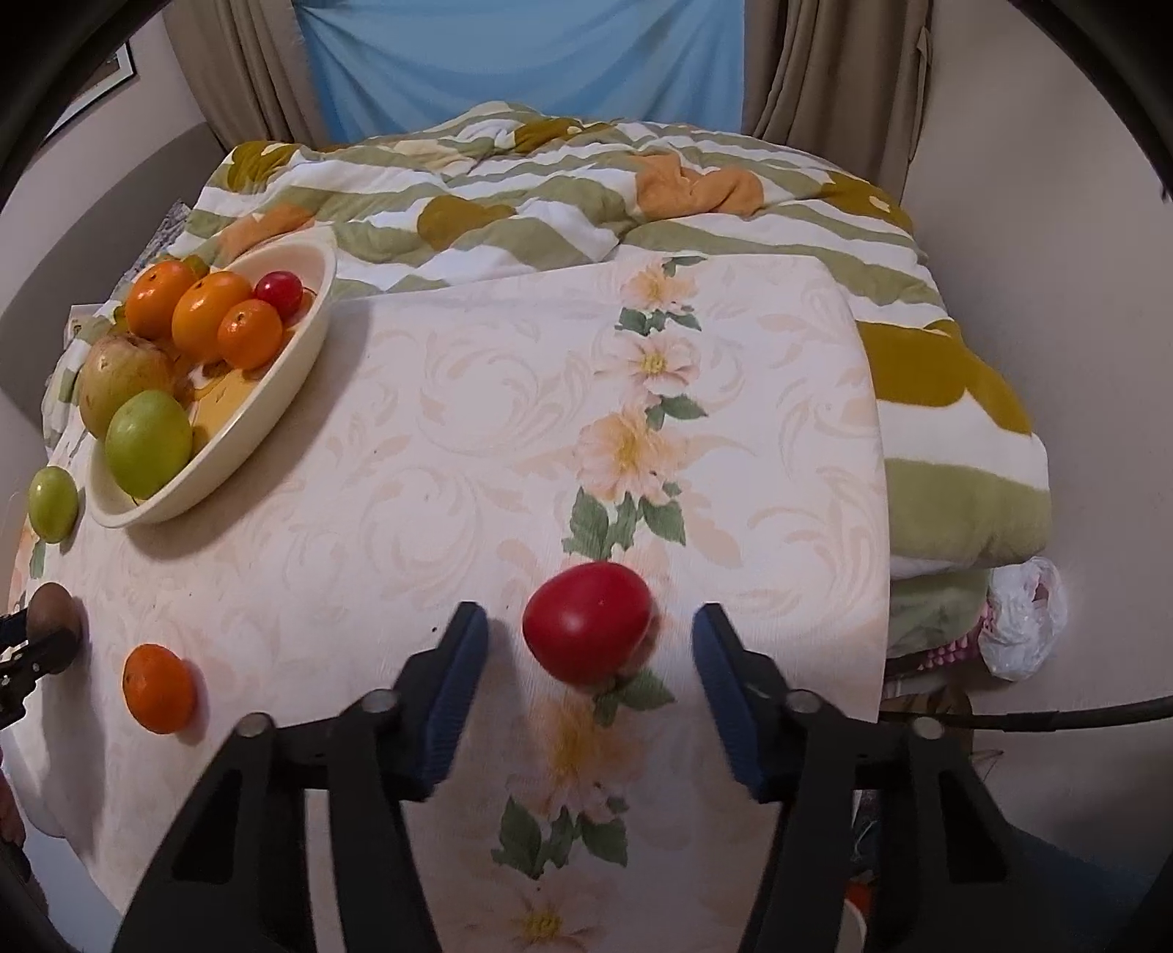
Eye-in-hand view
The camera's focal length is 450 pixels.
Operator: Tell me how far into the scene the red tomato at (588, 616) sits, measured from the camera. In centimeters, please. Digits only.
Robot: 10.7
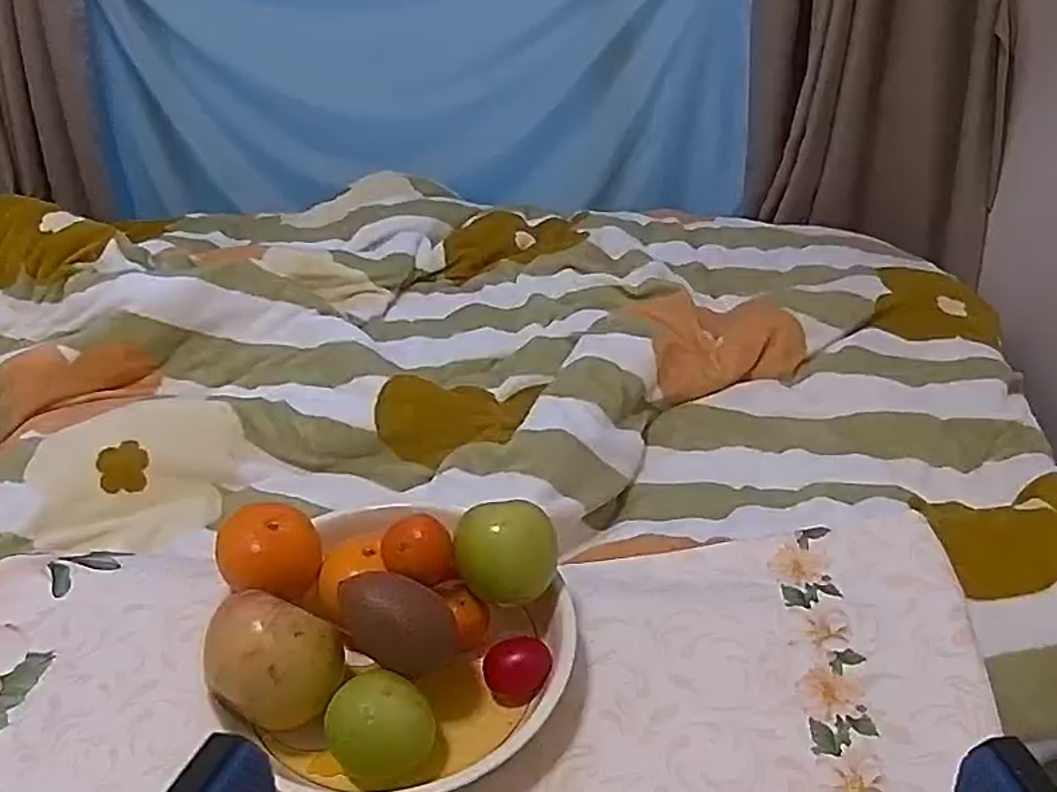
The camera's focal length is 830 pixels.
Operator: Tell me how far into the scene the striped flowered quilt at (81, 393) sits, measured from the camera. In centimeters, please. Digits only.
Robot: 89.4
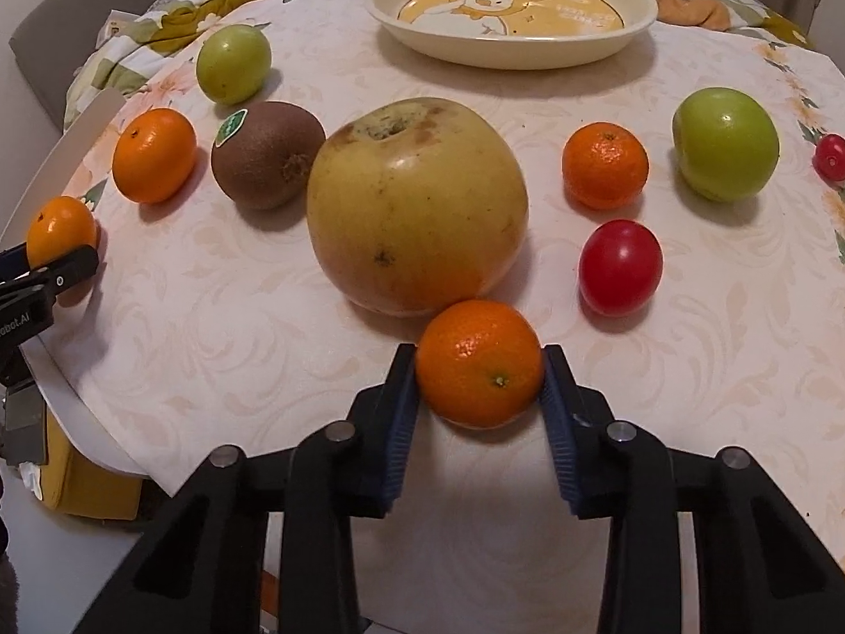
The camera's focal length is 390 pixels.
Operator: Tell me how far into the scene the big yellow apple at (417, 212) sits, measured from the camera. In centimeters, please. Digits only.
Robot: 9.7
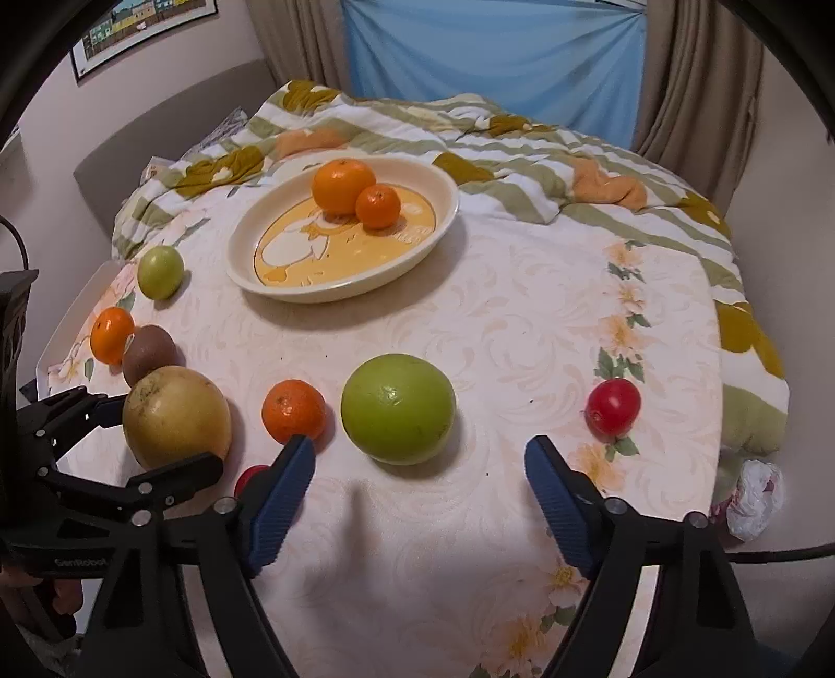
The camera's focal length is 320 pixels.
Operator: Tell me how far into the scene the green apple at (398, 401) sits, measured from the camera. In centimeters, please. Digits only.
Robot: 12.8
